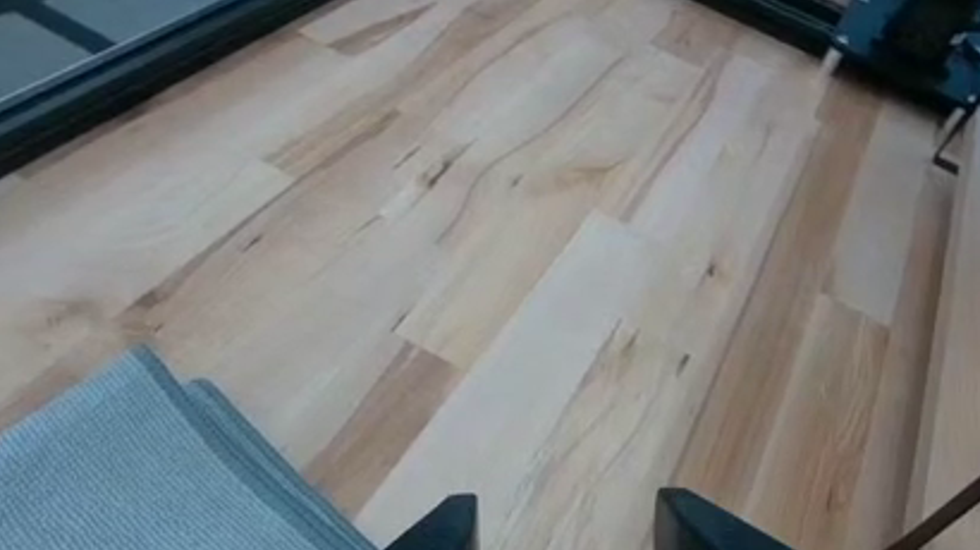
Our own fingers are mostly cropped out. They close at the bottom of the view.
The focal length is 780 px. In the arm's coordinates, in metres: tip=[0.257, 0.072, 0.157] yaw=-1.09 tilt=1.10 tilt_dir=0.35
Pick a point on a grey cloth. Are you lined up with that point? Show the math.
Grey cloth: pixel (120, 541)
Spot straight below the gripper: below the picture
Offset right in the picture ≈ -0.095 m
Offset up in the picture ≈ 0.068 m
Picture right, in the arm's axes = (cos(yaw), sin(yaw)) = (cos(-1.09), sin(-1.09)) = (0.462, -0.887)
Picture up, in the arm's axes = (-sin(yaw), cos(yaw)) = (0.887, 0.462)
Move = offset right · picture right + offset up · picture up = -0.095 · (0.462, -0.887) + 0.068 · (0.887, 0.462) = (0.016, 0.116) m
Target = tip + move = (0.257, 0.072) + (0.016, 0.116) = (0.273, 0.188) m
Length of the move = √(0.016² + 0.116²) = 0.117 m
Lined up (within 0.02 m)? 0.117 ≥ 0.02, so no
